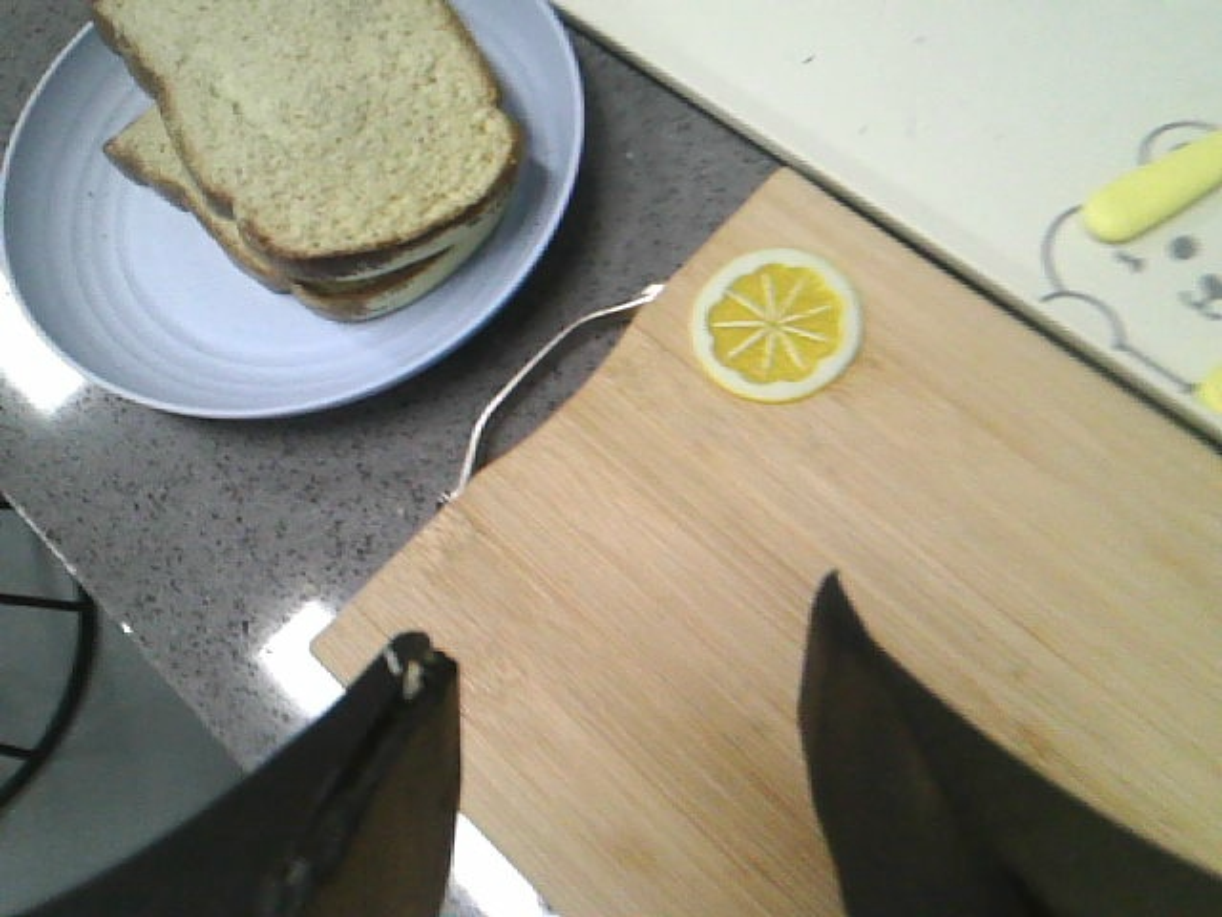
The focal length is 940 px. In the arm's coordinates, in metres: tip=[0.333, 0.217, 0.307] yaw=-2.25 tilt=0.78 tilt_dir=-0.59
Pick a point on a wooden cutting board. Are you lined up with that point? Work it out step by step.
Wooden cutting board: at (1016, 520)
Spot straight below the gripper: (686, 788)
Gap right in the picture ≈ 0.108 m
Gap up in the picture ≈ 0.077 m
Picture right, in the arm's axes = (cos(yaw), sin(yaw)) = (cos(-2.25), sin(-2.25)) = (-0.628, -0.778)
Picture up, in the arm's axes = (-sin(yaw), cos(yaw)) = (0.778, -0.628)
Move = gap right · picture right + gap up · picture up = 0.108 · (-0.628, -0.778) + 0.077 · (0.778, -0.628) = (-0.008, -0.132) m
Target = tip + move = (0.333, 0.217) + (-0.008, -0.132) = (0.325, 0.085) m
Distance to move = √((-0.008)² + (-0.132)²) = 0.132 m
Lined up (within 0.02 m)? 0.132 ≥ 0.02, so no
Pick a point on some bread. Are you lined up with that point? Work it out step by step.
Bread: at (340, 125)
Spot straight below the gripper: (686, 788)
Gap right in the picture ≈ -0.105 m
Gap up in the picture ≈ 0.215 m
Picture right, in the arm's axes = (cos(yaw), sin(yaw)) = (cos(-2.25), sin(-2.25)) = (-0.628, -0.778)
Picture up, in the arm's axes = (-sin(yaw), cos(yaw)) = (0.778, -0.628)
Move = gap right · picture right + gap up · picture up = -0.105 · (-0.628, -0.778) + 0.215 · (0.778, -0.628) = (0.233, -0.053) m
Target = tip + move = (0.333, 0.217) + (0.233, -0.053) = (0.566, 0.164) m
Distance to move = √(0.233² + (-0.053)²) = 0.239 m
Lined up (within 0.02 m)? 0.239 ≥ 0.02, so no
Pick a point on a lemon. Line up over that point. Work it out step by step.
Lemon: at (778, 314)
Spot straight below the gripper: (686, 788)
Gap right in the picture ≈ 0.041 m
Gap up in the picture ≈ 0.151 m
Picture right, in the arm's axes = (cos(yaw), sin(yaw)) = (cos(-2.25), sin(-2.25)) = (-0.628, -0.778)
Picture up, in the arm's axes = (-sin(yaw), cos(yaw)) = (0.778, -0.628)
Move = gap right · picture right + gap up · picture up = 0.041 · (-0.628, -0.778) + 0.151 · (0.778, -0.628) = (0.092, -0.127) m
Target = tip + move = (0.333, 0.217) + (0.092, -0.127) = (0.425, 0.090) m
Distance to move = √(0.092² + (-0.127)²) = 0.157 m
Lined up before moving (within 0.02 m)? 0.157 ≥ 0.02, so no
